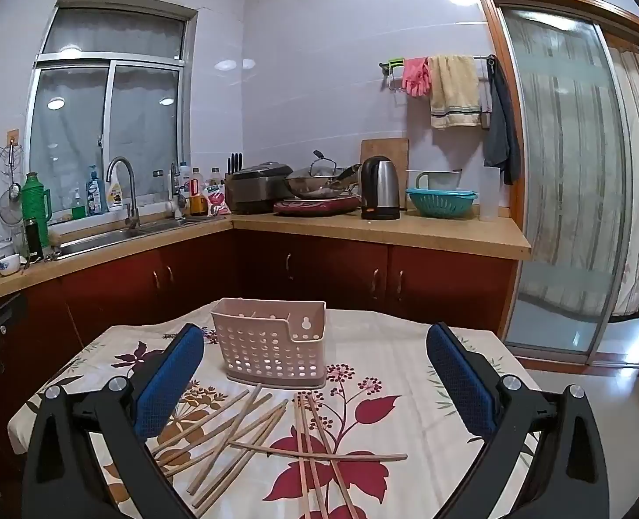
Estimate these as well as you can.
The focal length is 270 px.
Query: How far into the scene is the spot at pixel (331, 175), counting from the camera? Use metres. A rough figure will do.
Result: 1.09
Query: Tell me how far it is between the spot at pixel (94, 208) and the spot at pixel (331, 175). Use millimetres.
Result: 1225
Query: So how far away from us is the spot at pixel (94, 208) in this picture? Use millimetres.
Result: 1021
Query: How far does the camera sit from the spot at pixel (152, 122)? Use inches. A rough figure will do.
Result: 53
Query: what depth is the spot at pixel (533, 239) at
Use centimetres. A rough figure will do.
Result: 112
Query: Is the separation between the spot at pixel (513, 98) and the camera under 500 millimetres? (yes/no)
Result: no
